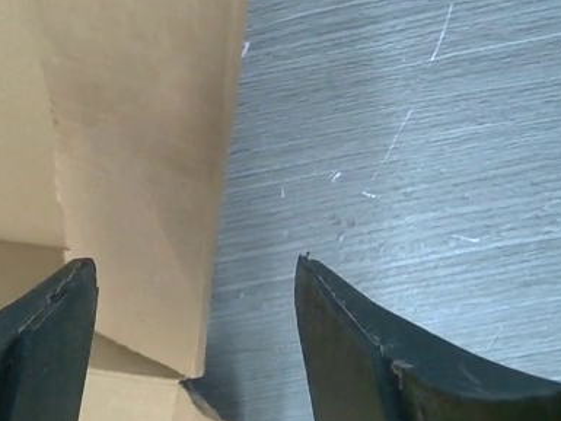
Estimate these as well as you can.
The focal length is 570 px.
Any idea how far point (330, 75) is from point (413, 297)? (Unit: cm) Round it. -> 11cm
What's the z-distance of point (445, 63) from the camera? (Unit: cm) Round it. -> 28cm
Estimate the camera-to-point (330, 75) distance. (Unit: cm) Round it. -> 27cm
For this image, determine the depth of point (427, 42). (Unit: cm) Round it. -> 27cm
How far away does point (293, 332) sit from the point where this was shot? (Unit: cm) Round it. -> 28cm
